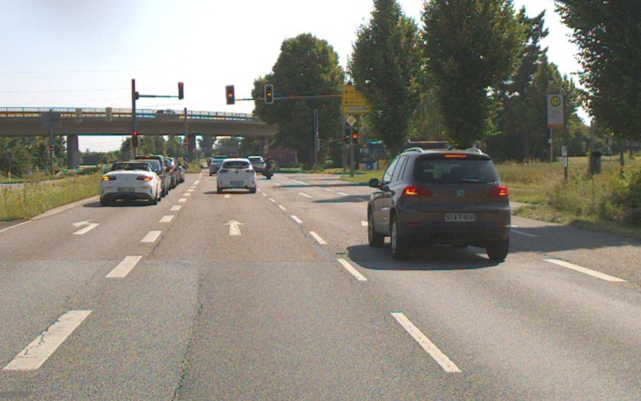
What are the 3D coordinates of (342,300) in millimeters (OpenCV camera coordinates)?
(244, 1044, 11750)

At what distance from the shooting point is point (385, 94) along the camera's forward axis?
212 ft

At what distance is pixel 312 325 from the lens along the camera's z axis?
10.0 metres

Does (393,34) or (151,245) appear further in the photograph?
(393,34)

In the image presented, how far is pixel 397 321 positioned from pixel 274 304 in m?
1.63

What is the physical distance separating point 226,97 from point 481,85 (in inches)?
1364

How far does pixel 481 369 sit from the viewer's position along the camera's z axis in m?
8.13

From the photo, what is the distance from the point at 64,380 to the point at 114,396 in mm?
654

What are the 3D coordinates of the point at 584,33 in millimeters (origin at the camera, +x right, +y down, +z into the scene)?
(6847, -4149, 28101)

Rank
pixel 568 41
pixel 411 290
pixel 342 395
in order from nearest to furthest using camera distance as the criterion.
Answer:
1. pixel 342 395
2. pixel 411 290
3. pixel 568 41

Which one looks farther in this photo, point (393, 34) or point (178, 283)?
point (393, 34)

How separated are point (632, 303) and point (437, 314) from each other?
2543 mm

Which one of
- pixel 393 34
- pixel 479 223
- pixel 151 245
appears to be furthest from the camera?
pixel 393 34

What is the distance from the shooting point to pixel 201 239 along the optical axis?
2065cm

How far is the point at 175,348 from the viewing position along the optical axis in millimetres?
8769

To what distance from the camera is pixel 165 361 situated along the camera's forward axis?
8.19m

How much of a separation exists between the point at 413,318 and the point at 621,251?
9459mm

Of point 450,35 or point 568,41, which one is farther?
point 450,35

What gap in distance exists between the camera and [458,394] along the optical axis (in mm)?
7291

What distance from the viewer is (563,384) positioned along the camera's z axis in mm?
7627

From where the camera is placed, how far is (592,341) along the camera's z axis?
9.46 metres

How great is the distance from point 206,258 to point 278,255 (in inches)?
52.8

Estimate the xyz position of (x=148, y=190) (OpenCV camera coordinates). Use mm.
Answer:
(-5526, -316, 34082)
